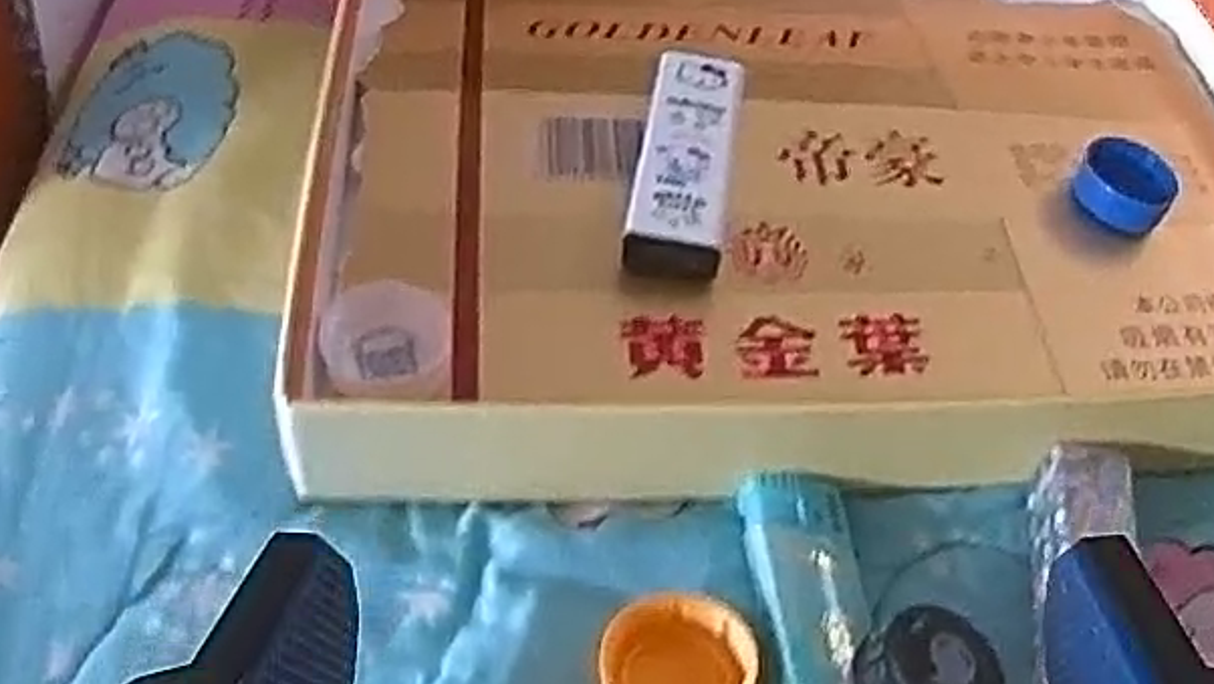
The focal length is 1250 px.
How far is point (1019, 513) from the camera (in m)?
0.28
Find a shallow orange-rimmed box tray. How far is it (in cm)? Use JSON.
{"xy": [916, 313], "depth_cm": 32.1}
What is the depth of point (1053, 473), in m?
0.27
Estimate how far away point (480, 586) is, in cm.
24.6
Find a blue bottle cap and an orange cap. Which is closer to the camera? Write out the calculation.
Blue bottle cap: at (1118, 186), depth ≈ 36.7 cm
Orange cap: at (682, 660), depth ≈ 23.5 cm
Comparison: 23.5 < 36.7
Closer: orange cap
